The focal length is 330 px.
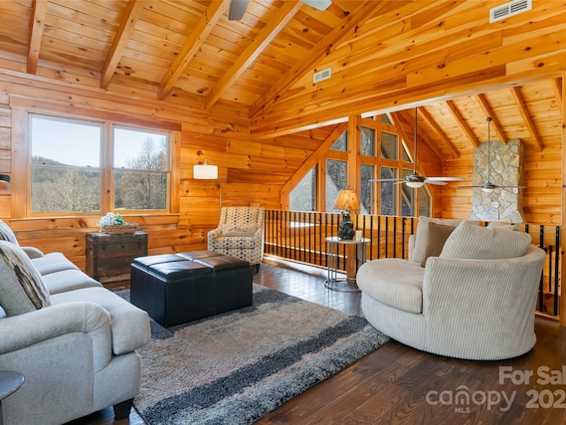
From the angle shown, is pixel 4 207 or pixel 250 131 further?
pixel 250 131

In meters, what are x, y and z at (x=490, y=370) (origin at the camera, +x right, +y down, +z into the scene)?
(1.40, 1.07, 2.24)

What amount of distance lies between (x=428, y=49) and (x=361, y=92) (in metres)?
0.96

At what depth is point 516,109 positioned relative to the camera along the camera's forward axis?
6516 mm

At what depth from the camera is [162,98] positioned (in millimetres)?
5300

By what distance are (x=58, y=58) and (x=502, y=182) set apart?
8.80 meters

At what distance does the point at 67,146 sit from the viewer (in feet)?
15.1

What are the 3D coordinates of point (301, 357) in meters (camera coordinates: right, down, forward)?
(0.13, 1.03, 2.35)

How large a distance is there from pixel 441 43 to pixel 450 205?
6.23 m

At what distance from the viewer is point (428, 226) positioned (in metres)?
3.22

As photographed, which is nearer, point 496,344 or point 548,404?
point 548,404

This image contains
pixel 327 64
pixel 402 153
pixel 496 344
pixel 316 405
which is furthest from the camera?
pixel 402 153

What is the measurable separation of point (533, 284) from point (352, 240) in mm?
2039

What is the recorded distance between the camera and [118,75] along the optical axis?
4.86 metres

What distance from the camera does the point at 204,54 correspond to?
498 cm

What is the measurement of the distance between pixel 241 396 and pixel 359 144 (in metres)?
3.79

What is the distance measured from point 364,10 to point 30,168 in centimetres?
494

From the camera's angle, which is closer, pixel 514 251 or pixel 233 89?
pixel 514 251

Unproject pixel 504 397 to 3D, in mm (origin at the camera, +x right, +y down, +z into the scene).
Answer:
(1301, 1085, 1946)

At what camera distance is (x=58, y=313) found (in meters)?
1.53

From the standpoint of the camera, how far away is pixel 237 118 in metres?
6.33

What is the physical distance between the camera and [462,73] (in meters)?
3.74

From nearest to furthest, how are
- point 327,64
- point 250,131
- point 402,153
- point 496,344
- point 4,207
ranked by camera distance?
point 496,344 < point 4,207 < point 327,64 < point 250,131 < point 402,153
